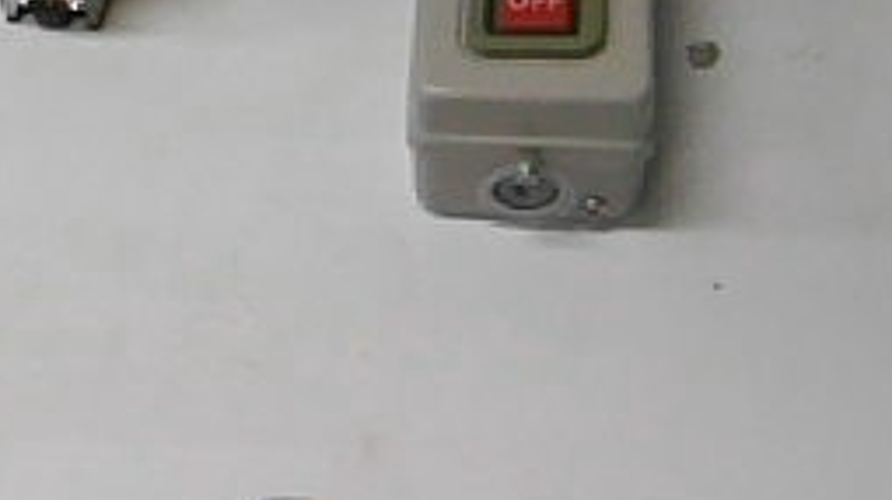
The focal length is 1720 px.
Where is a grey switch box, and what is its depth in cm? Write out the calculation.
Position in the image: (529, 50)
Endpoints: (414, 26), (652, 26)
Size in the image = 652 - 414 = 238 px
Real size ≈ 5.7 cm
Distance from the camera = focal length * real size / size in the image = 1720 * 5.7 / 238 = 41.2 cm
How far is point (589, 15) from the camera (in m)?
0.413
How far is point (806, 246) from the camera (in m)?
0.429
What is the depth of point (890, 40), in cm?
46.9
